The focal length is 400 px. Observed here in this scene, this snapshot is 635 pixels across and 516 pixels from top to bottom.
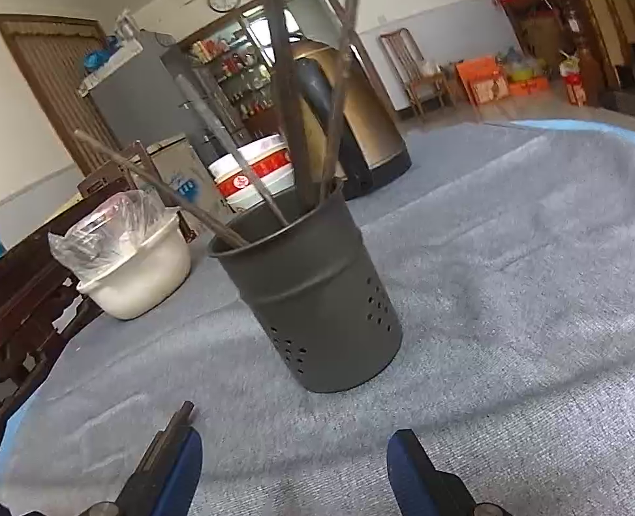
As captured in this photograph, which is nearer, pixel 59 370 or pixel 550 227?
pixel 550 227

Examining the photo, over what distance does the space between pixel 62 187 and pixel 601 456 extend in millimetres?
2625

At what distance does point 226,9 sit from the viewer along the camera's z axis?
12.723 feet

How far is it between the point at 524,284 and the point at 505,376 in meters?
0.074

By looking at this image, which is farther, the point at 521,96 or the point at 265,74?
the point at 265,74

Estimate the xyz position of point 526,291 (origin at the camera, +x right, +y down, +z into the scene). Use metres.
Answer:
(0.127, 0.016, 0.219)

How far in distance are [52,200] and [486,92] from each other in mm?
3858

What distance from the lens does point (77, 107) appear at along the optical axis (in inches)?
97.28

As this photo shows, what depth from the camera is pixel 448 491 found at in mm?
78

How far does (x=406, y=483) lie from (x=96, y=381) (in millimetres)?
414

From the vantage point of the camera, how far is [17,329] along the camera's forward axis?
20.20 inches

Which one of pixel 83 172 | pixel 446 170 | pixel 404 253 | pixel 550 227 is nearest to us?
pixel 550 227

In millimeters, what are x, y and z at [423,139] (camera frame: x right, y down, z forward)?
(177, -203, 640)

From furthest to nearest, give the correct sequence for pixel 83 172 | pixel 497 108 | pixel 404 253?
1. pixel 497 108
2. pixel 83 172
3. pixel 404 253

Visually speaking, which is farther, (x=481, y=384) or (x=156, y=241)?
(x=156, y=241)

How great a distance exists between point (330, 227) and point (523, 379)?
117mm

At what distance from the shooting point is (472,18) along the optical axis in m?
3.839

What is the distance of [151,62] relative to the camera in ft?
8.298

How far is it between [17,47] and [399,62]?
12.024 feet

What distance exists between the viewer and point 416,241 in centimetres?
33.9

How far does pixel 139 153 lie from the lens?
1557mm

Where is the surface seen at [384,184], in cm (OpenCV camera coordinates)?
(8.6, -9.5, 50.9)

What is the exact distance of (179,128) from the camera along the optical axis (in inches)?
108.06
